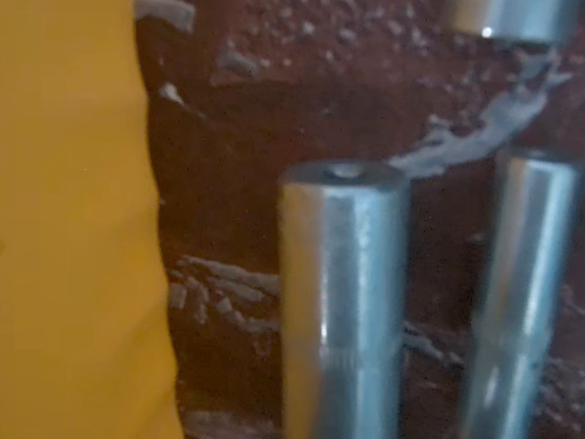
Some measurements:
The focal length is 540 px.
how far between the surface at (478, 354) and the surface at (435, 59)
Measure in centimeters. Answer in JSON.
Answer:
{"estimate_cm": 4.4}
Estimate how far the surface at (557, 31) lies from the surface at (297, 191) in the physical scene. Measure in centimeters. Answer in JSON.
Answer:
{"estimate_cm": 3.8}
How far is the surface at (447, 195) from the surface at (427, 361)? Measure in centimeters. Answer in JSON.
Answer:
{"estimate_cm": 2.9}
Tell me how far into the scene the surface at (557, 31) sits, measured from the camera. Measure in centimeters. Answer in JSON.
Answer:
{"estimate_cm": 6.9}
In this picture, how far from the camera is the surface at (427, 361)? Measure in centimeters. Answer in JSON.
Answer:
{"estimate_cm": 9.9}
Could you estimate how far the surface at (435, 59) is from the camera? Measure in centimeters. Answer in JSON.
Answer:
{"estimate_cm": 8.6}
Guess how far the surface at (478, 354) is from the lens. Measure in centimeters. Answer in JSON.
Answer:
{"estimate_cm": 8.7}
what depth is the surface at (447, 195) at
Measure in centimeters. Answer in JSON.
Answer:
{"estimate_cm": 9.1}
